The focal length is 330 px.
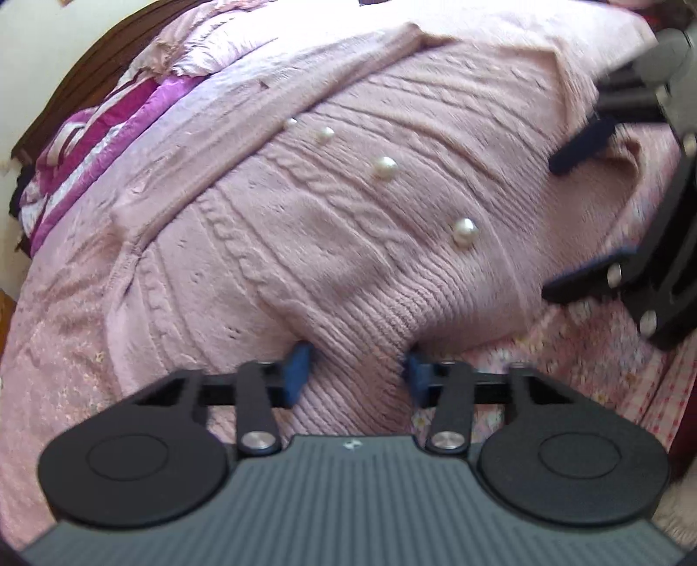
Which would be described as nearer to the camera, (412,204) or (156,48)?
(412,204)

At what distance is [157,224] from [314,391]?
21.2 cm

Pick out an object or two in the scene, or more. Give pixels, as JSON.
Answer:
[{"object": "pink cable-knit cardigan", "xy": [340, 209]}]

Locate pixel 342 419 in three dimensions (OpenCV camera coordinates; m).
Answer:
(-0.005, 0.066, 0.129)

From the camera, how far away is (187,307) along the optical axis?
17.6 centimetres

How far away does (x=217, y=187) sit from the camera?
257mm

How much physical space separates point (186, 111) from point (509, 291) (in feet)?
2.827

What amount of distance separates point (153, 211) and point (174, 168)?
0.066m

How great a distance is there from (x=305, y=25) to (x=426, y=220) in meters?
1.467

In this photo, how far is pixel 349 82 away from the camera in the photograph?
302mm

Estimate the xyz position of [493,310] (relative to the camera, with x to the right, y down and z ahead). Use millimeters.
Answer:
(70, 21, 150)

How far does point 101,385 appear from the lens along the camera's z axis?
0.168m

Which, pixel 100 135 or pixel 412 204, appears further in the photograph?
pixel 100 135

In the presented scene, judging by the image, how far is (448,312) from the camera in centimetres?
14.6

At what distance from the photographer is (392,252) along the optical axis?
6.51 inches

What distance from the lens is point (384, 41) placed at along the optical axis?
1.092 feet

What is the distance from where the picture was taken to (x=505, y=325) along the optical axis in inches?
5.95

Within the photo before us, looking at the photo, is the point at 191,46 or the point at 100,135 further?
the point at 100,135
